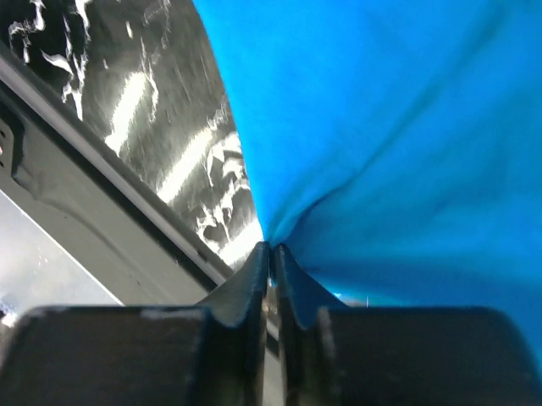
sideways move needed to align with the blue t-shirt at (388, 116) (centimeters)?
Best guess: 4.6 centimeters to the right.
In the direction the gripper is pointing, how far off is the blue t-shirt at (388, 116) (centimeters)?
Around 2.9 centimeters forward.
